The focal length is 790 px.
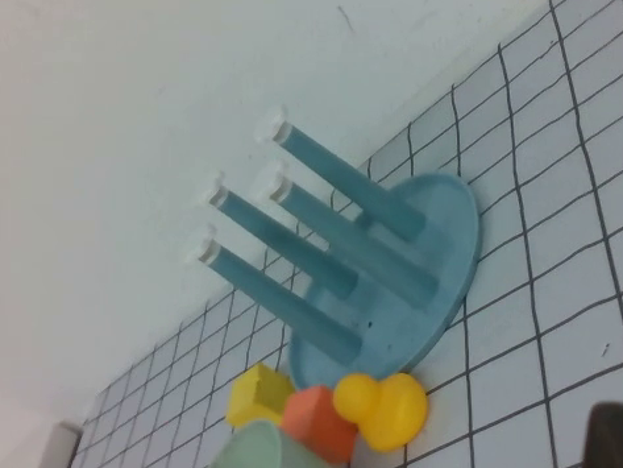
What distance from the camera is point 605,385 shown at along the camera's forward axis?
1.246 feet

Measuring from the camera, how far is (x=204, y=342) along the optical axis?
775 mm

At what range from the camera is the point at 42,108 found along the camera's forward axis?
68.8 centimetres

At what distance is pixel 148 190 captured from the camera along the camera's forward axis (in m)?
0.747

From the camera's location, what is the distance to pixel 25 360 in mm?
920

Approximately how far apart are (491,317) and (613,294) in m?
0.078

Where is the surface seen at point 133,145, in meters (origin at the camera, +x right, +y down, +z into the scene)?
(-0.158, -0.079, 0.712)

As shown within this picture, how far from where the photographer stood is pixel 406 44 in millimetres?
630

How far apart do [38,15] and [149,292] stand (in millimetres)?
317

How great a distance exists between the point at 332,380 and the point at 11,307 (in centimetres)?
46.2

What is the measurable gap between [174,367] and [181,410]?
7.3 cm

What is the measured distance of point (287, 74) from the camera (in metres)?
0.652

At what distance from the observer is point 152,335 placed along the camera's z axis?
88.3cm

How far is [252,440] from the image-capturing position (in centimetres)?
45.7

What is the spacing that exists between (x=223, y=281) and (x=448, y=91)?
30.9cm

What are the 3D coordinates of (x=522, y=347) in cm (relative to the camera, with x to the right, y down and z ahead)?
(11.5, 6.2, 43.4)

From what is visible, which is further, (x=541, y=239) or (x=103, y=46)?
(x=103, y=46)

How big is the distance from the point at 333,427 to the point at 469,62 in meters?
0.315

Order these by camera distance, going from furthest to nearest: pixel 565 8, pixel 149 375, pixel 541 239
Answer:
1. pixel 149 375
2. pixel 565 8
3. pixel 541 239

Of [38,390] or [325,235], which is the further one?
[38,390]

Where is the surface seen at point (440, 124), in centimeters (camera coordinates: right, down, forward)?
(10.2, -8.7, 63.0)

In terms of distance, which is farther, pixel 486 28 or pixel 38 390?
pixel 38 390

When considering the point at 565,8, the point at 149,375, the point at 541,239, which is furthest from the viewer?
the point at 149,375
